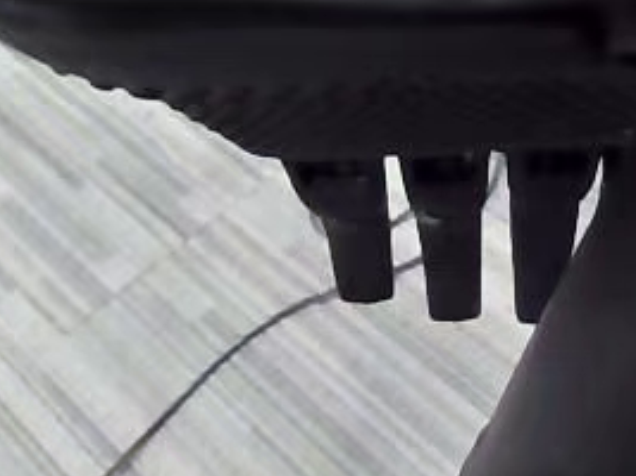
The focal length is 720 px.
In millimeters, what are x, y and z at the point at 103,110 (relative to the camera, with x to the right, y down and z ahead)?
(-260, -156, 1048)

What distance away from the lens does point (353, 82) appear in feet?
0.219

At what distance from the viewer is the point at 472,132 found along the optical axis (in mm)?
77

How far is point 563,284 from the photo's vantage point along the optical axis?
7.5 cm

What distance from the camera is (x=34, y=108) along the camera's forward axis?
3.542ft

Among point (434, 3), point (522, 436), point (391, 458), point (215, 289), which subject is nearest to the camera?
point (434, 3)

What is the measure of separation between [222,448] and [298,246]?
239mm

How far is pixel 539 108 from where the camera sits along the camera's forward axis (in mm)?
67

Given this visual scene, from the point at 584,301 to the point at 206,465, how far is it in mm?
692

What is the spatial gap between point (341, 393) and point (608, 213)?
674mm

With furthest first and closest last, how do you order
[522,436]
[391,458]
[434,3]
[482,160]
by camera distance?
[391,458] → [482,160] → [522,436] → [434,3]

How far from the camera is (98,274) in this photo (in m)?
0.889

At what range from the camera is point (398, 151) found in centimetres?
8.6

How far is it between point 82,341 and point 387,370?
0.328 metres

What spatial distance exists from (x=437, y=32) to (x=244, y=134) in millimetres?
32

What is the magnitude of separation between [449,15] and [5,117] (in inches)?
43.40

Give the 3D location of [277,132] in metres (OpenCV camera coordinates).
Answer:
(-0.004, -0.011, 0.082)

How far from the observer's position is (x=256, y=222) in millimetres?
879

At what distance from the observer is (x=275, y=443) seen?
71.0 centimetres

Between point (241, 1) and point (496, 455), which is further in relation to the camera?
point (496, 455)

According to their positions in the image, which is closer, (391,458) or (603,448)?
(603,448)

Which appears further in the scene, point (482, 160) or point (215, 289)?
point (215, 289)

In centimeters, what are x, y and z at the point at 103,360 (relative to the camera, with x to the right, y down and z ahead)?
(-21.4, 13.1, 81.8)
